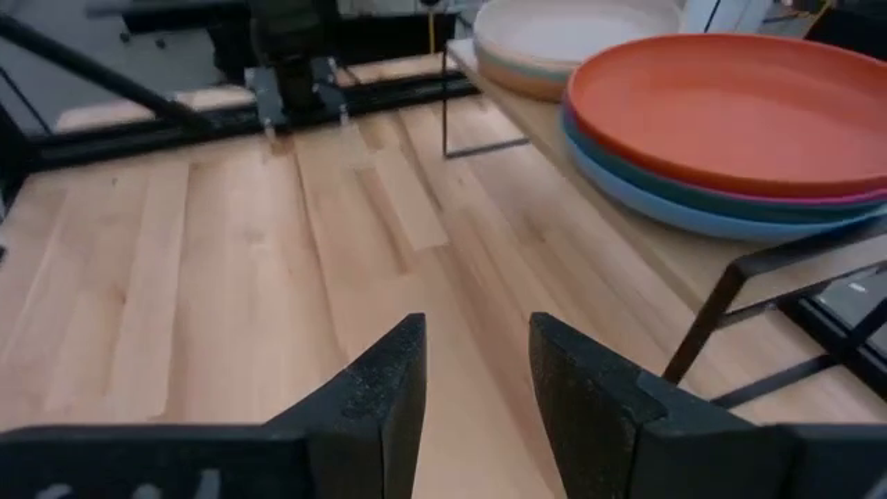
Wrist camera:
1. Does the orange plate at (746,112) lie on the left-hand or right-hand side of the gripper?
It's right for the orange plate at (746,112).
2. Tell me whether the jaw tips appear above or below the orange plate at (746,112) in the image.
In the image, the jaw tips are below the orange plate at (746,112).
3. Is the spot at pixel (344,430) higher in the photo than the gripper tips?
No.
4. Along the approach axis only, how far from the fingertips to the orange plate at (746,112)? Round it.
Roughly 21 centimeters.
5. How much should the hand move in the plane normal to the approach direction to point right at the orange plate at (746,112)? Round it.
You'd move 19 centimeters to the right and 4 centimeters up.
